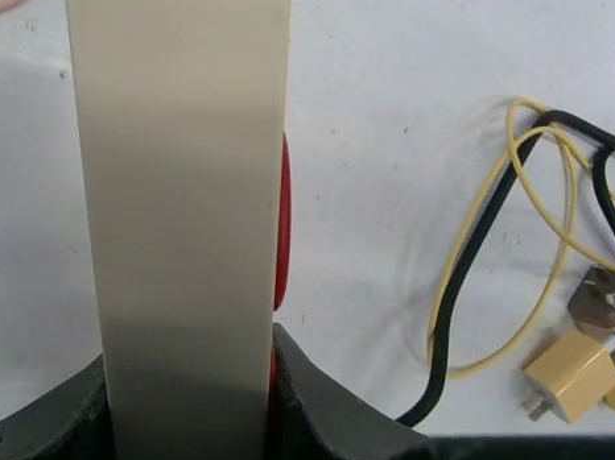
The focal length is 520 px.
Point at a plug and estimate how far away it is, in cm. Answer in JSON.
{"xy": [573, 374], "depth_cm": 30.5}
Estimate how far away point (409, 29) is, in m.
0.244
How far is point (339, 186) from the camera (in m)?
0.239
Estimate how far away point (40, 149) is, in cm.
17.8
